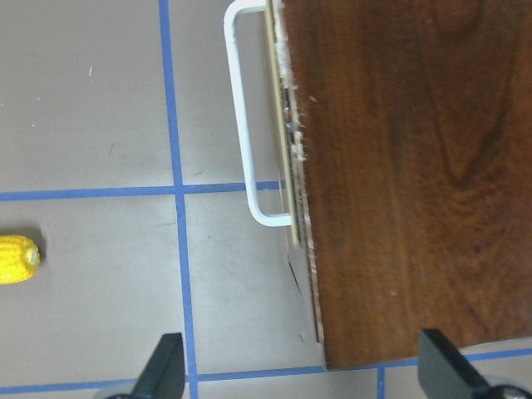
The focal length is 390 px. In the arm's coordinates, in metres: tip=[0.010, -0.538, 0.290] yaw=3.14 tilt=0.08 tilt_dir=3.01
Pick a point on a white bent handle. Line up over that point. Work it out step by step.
White bent handle: pixel (281, 219)
Going straight down, the gripper lands at: (261, 218)
Gap right in the image ≈ 0.008 m
Gap up in the image ≈ 0.027 m
Image right, in the arm's axes = (cos(yaw), sin(yaw)) = (cos(3.14), sin(3.14)) = (-1.000, 0.002)
Image up, in the arm's axes = (-sin(yaw), cos(yaw)) = (-0.002, -1.000)
Move = gap right × image right + gap up × image up = 0.008 × (-1.000, 0.002) + 0.027 × (-0.002, -1.000) = (-0.008, -0.027) m
New position = tip + move = (0.010, -0.538) + (-0.008, -0.027) = (0.002, -0.565) m
Length of the move = √((-0.008)² + (-0.027)²) = 0.028 m
Lined up before the move (within 0.02 m)? 0.028 ≥ 0.02, so no
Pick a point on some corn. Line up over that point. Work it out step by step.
Corn: pixel (19, 251)
Going straight down, the gripper lands at: (261, 218)
Gap right in the image ≈ -0.260 m
Gap up in the image ≈ -0.020 m
Image right, in the arm's axes = (cos(yaw), sin(yaw)) = (cos(3.14), sin(3.14)) = (-1.000, 0.002)
Image up, in the arm's axes = (-sin(yaw), cos(yaw)) = (-0.002, -1.000)
Move = gap right × image right + gap up × image up = -0.260 × (-1.000, 0.002) + (-0.020) × (-0.002, -1.000) = (0.260, 0.019) m
New position = tip + move = (0.010, -0.538) + (0.260, 0.019) = (0.270, -0.519) m
Length of the move = √(0.260² + 0.019²) = 0.261 m
Lined up before the move (within 0.02 m)? 0.261 ≥ 0.02, so no
